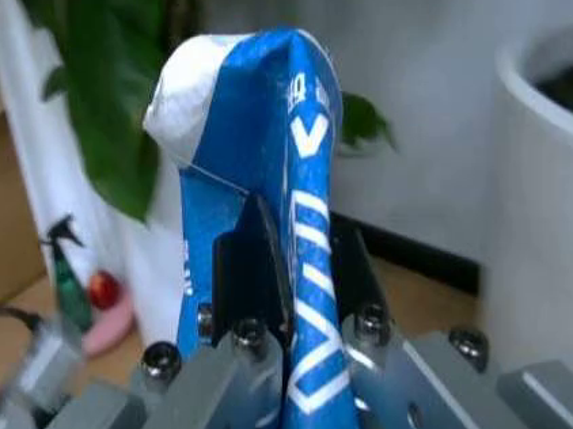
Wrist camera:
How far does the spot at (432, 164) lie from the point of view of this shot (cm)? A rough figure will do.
Approximately 98 centimeters.
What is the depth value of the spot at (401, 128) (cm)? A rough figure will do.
Approximately 99 centimeters.
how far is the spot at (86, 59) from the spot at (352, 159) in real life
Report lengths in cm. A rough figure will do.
Approximately 71 centimeters.
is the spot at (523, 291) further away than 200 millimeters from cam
Yes.
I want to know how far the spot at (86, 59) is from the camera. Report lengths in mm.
Approximately 524 millimeters.
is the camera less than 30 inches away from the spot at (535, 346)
Yes.
